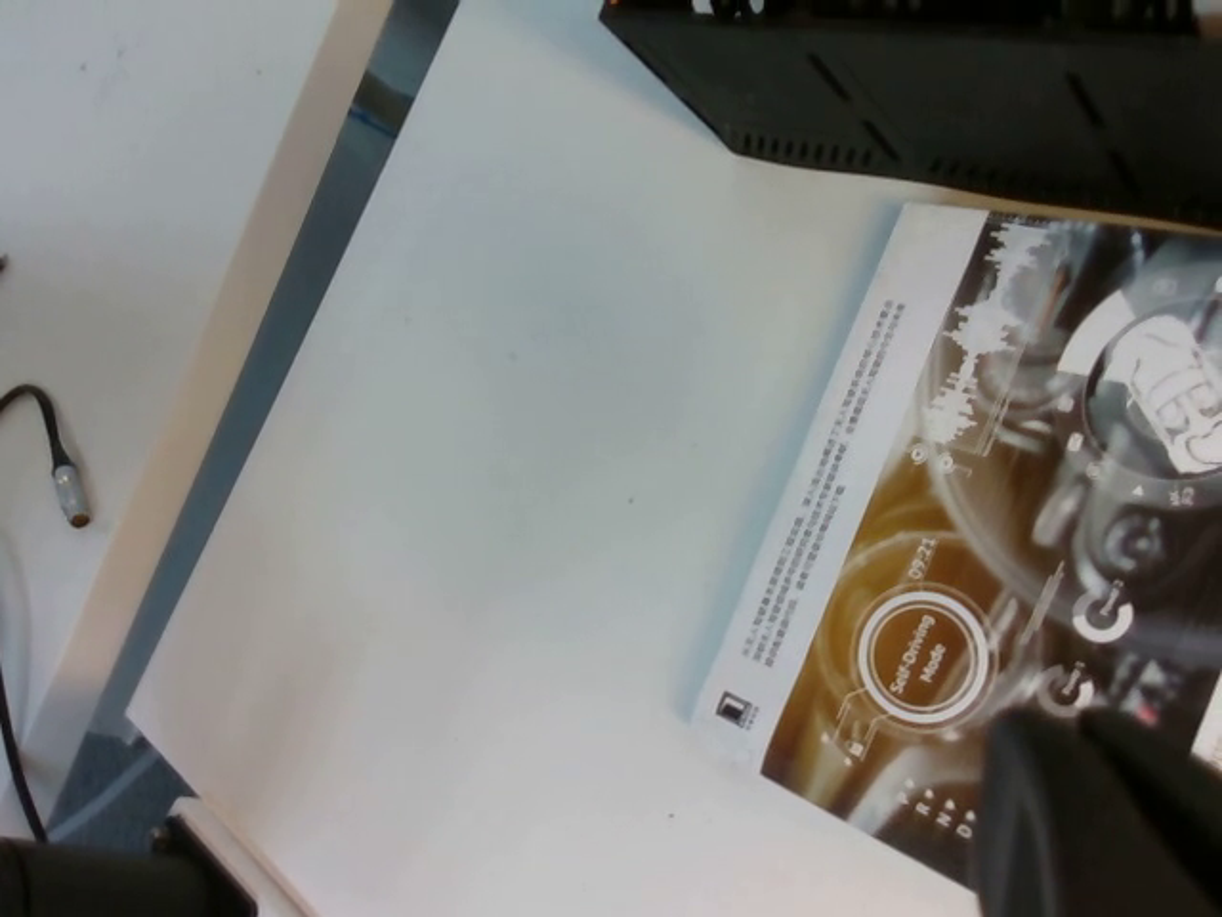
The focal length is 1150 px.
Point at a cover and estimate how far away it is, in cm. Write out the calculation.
Position in the image: (995, 539)
Edges: (910, 853), (1160, 234)
Size in pixels = sqrt((1160 - 910)**2 + (853 - 234)**2) = 668 px
Physical size ~ 18.7 cm
Depth = focal length * physical size / size in pixels = 1150 * 18.7 / 668 = 32.2 cm
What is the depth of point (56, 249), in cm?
78.2
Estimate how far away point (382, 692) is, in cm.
47.2
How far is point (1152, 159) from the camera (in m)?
0.309
